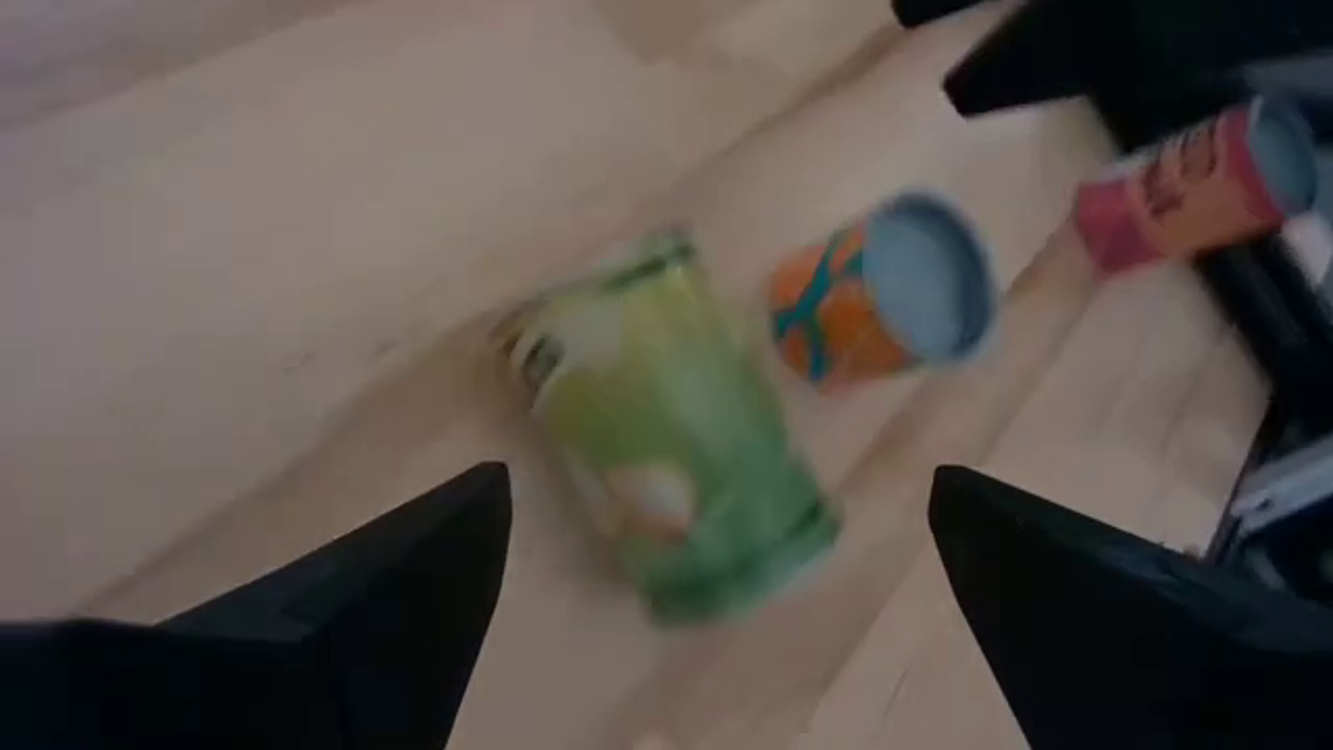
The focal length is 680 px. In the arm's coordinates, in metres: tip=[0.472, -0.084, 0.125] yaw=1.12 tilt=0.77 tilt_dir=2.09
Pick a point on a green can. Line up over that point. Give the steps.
Green can: at (677, 480)
Going straight down, the gripper lands at: (514, 532)
Error right in the image ≈ 0.025 m
Error up in the image ≈ 0.012 m
Image right, in the arm's axes = (cos(yaw), sin(yaw)) = (cos(1.12), sin(1.12)) = (0.436, 0.900)
Image up, in the arm's axes = (-sin(yaw), cos(yaw)) = (-0.900, 0.436)
Move = error right × image right + error up × image up = 0.025 × (0.436, 0.900) + 0.012 × (-0.900, 0.436) = (0.000, 0.028) m
New position = tip + move = (0.472, -0.084) + (0.000, 0.028) = (0.472, -0.056) m
Distance to move = √(0.000² + 0.028²) = 0.028 m
Lined up before the move (within 0.02 m)? 0.028 ≥ 0.02, so no
